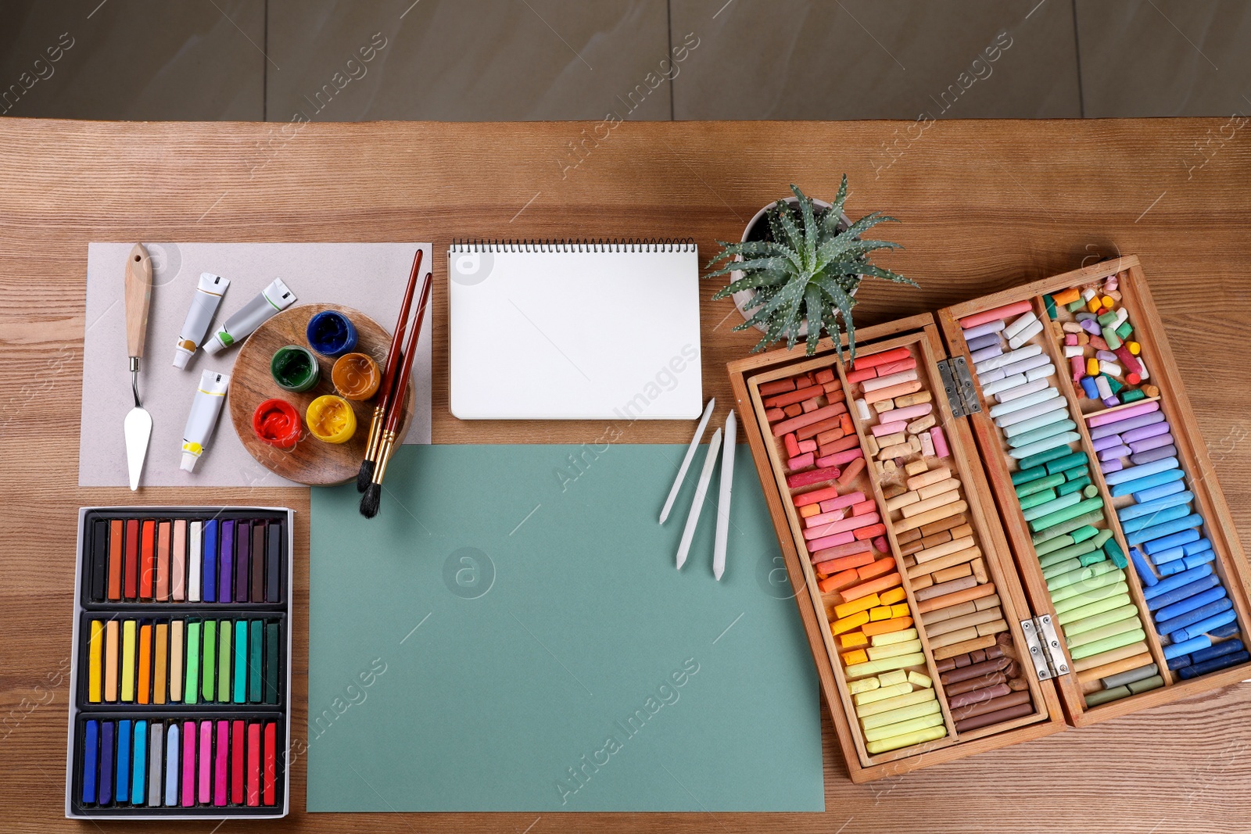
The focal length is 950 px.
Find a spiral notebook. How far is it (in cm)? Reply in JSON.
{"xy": [575, 331], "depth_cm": 79.6}
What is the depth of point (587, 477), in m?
0.800
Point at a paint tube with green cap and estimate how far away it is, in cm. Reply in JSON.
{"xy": [252, 316], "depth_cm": 79.1}
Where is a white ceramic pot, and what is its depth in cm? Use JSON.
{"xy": [750, 294], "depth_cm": 76.6}
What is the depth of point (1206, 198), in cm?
83.4
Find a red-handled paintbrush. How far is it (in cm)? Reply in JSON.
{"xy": [396, 410], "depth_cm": 75.2}
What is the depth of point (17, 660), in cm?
77.5
